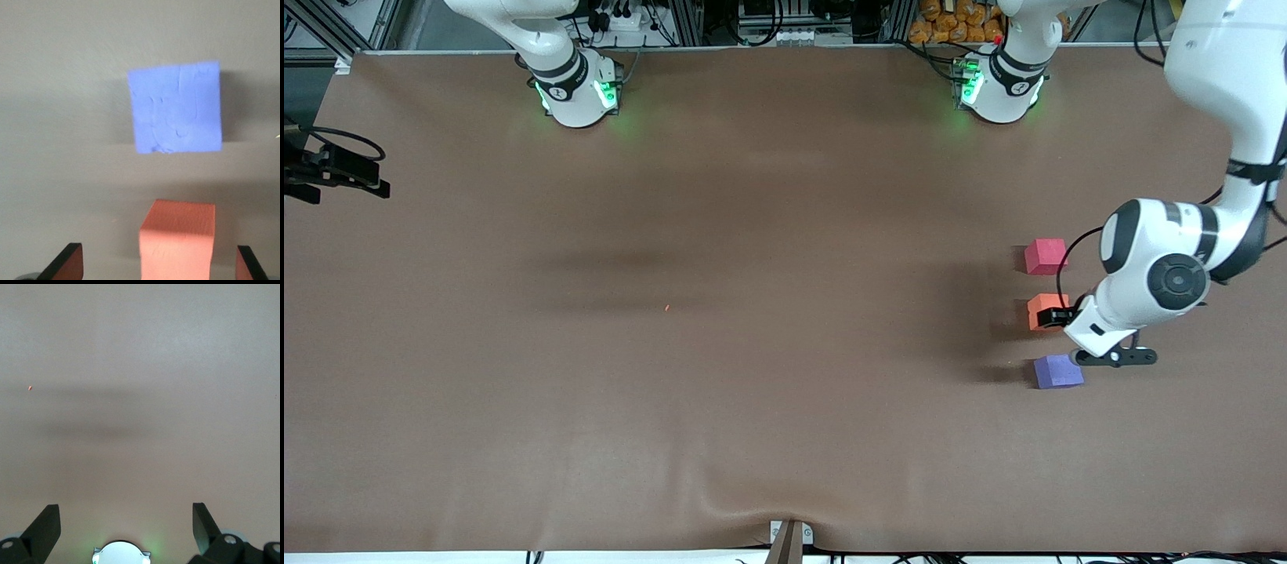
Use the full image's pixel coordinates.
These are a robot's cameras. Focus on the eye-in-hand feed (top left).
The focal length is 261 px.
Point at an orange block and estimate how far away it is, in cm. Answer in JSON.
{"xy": [177, 255], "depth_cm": 21.0}
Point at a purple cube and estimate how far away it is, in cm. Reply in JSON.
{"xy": [175, 108], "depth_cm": 18.0}
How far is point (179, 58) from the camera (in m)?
0.226
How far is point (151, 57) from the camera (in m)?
0.229
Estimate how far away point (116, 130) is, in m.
0.252
